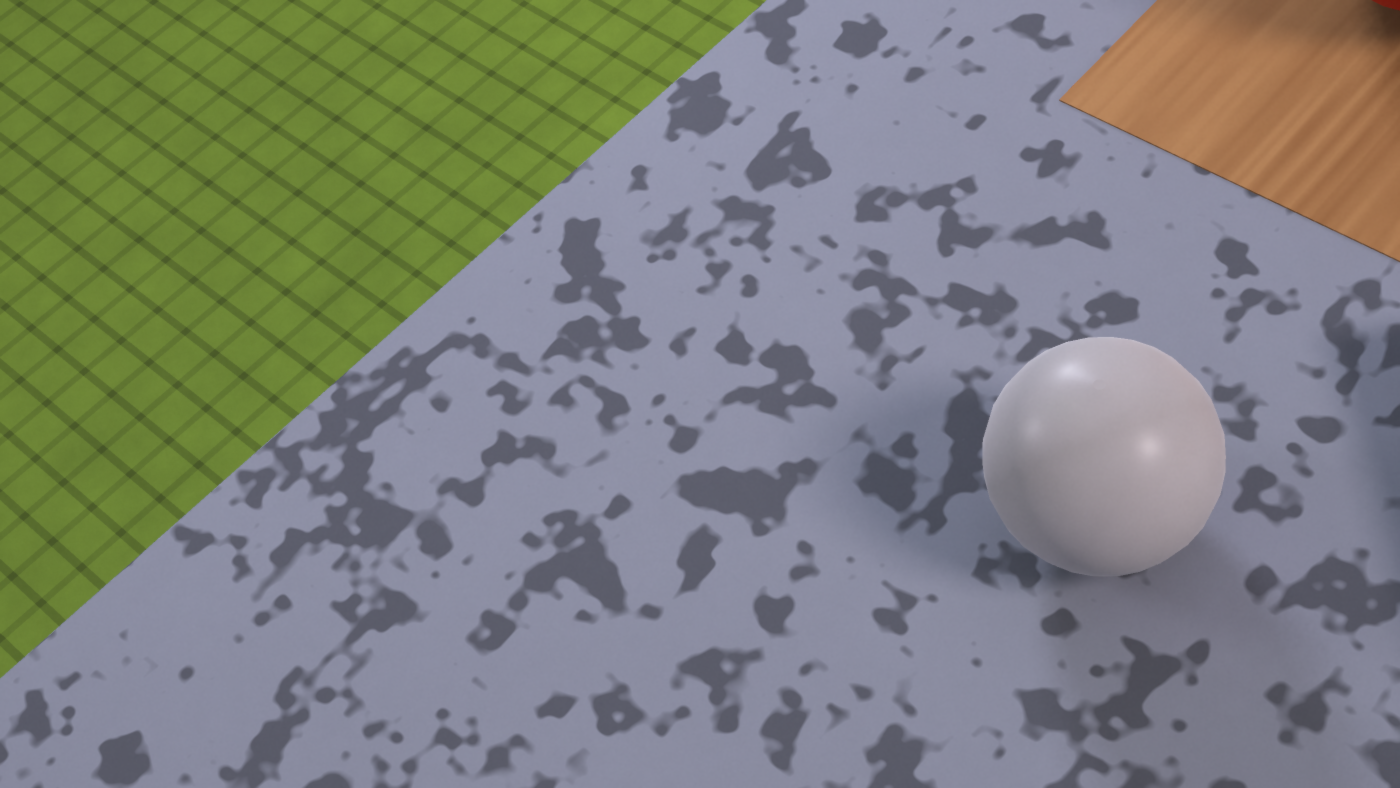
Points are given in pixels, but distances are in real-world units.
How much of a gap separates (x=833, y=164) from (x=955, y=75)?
0.110 ft

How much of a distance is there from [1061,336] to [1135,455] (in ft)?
0.21

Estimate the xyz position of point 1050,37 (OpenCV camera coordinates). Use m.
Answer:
(0.073, -0.074, 0.442)

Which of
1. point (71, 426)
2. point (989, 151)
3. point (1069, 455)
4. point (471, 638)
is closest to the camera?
point (1069, 455)

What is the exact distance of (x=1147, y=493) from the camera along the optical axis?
1.099 feet

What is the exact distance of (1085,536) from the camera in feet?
1.11

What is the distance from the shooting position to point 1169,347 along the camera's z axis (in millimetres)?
389

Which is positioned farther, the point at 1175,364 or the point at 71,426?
the point at 71,426

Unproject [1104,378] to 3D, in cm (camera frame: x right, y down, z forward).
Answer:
(6.4, -0.2, 33.9)

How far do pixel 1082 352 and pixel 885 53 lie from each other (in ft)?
0.41

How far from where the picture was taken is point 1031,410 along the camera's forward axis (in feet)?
1.12

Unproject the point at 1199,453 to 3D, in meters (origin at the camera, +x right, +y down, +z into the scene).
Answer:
(0.080, 0.009, 0.338)

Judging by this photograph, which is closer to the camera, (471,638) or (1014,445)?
(1014,445)

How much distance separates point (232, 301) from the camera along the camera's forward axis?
1.72m

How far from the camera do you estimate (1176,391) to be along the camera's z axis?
340 millimetres

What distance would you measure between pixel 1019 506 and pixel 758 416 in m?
0.07

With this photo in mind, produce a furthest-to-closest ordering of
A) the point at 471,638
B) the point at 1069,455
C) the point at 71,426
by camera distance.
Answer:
the point at 71,426
the point at 471,638
the point at 1069,455

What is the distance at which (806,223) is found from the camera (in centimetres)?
42.3

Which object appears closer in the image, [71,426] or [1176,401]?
[1176,401]

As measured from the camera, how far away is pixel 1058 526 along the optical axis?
0.34 meters

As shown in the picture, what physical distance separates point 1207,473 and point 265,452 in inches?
7.11

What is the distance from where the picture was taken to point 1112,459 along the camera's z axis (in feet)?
1.10

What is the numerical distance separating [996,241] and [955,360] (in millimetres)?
30
